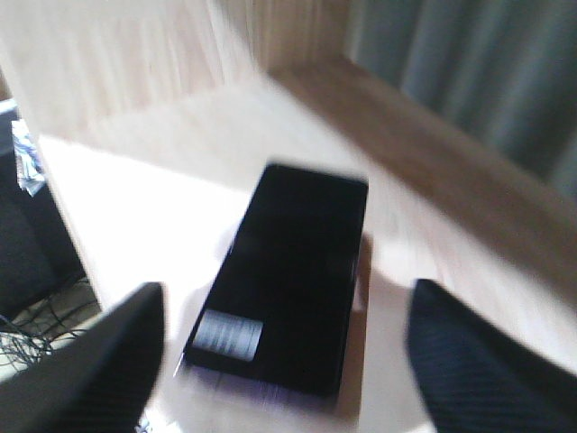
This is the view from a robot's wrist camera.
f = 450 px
The distance from the camera to the phone near x=284, y=274 is 25.4 cm.
